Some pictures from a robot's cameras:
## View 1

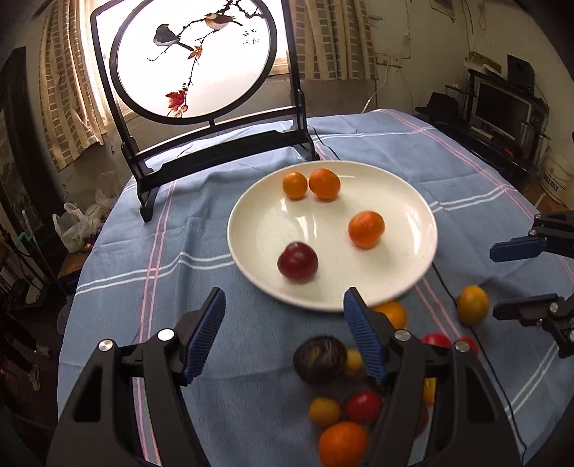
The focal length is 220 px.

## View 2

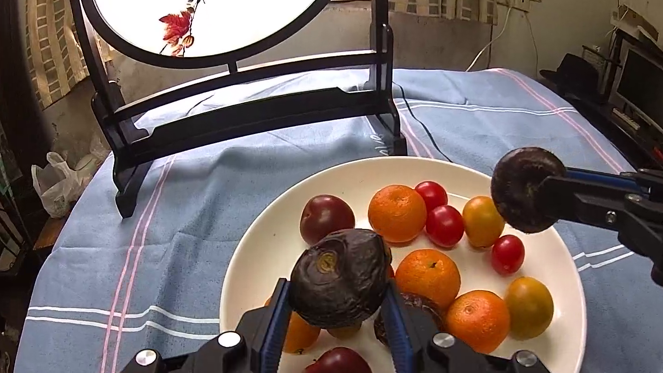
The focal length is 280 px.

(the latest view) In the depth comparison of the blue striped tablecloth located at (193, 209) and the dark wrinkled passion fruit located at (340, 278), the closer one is the dark wrinkled passion fruit.
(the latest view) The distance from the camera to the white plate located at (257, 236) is 8.1 inches.
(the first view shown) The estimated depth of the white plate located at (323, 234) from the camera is 10.6 inches.
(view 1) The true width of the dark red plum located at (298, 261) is 1.5 inches.
